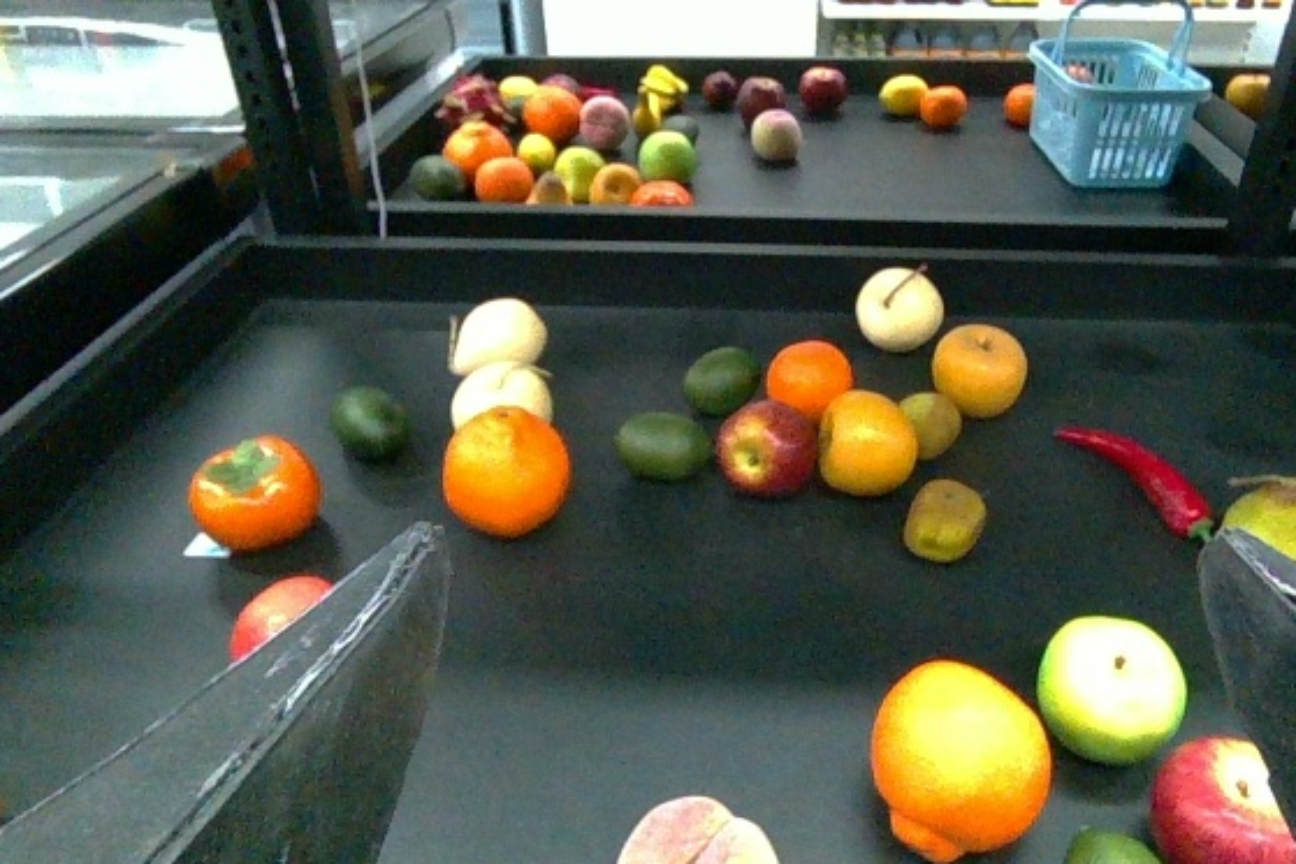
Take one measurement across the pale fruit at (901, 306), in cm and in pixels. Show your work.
Actual size ≈ 8.7 cm
Opposite edges: (865, 336), (931, 282)
Size in the image = √((931 - 865)² + (336 - 282)²) = 85 px
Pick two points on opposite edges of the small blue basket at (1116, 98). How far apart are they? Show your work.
Actual size ≈ 26.6 cm
Opposite edges: (1037, 91), (1209, 91)
Size in the image = 1209 - 1037 = 172 px
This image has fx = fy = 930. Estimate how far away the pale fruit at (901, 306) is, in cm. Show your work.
Depth = focal length × actual size / size in the image = 930 × 8.7 / 85 = 95.2 cm
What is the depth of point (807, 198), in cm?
133.1
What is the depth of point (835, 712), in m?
0.58
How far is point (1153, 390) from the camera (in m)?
0.90
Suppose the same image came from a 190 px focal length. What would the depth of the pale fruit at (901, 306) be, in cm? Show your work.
Depth = focal length × actual size / size in the image = 190 × 8.7 / 85 = 19.4 cm
